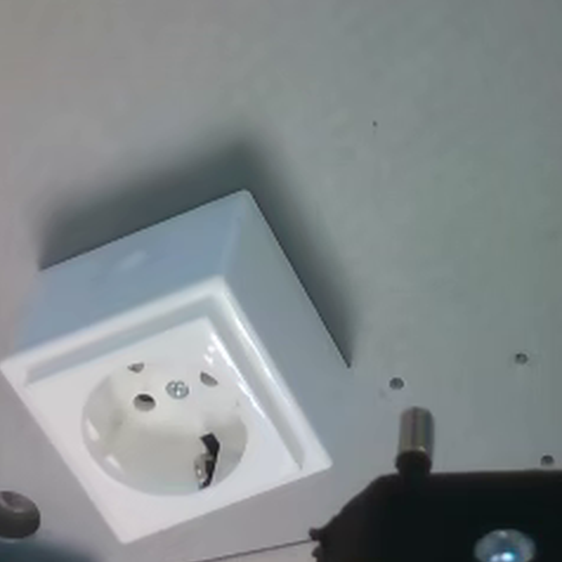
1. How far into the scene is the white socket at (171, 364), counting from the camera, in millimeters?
Its depth is about 348 mm.
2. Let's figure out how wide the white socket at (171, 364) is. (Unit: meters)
0.075 m or so.
